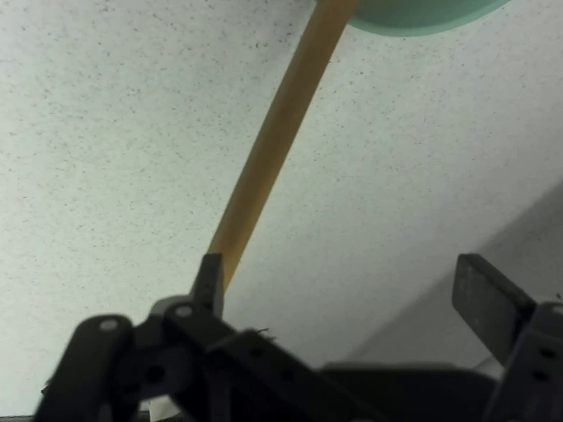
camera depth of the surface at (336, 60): 320 millimetres
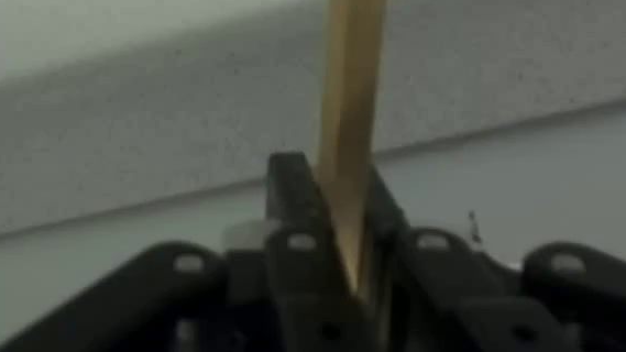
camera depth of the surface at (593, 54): 500 millimetres
